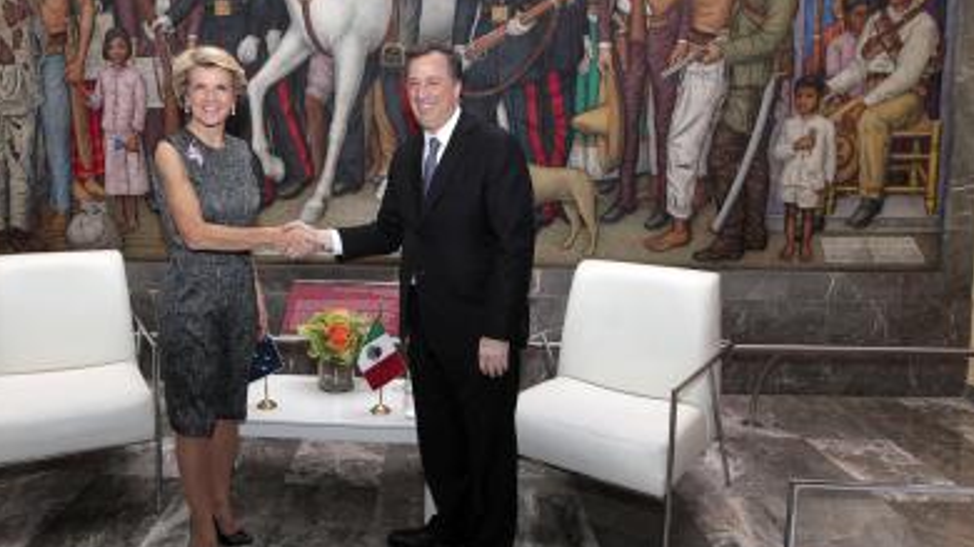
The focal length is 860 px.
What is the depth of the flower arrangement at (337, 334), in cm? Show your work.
Opposite edges: (299, 331), (367, 331)
Actual size ≈ 31.3 cm
Size in pixels = 367 − 299 = 68 px
Depth = focal length × actual size / size in pixels = 860 × 31.3 / 68 = 395.9 cm
